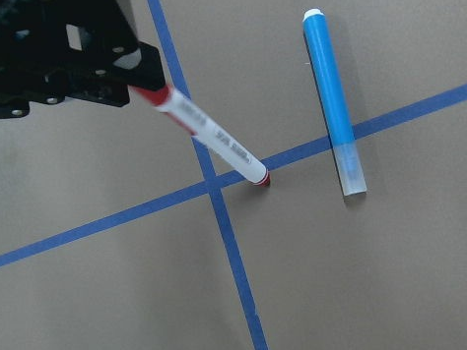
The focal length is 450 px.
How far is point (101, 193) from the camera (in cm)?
38.8
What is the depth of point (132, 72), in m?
0.166
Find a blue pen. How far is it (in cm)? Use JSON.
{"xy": [314, 24], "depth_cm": 31.5}
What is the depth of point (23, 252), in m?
0.416
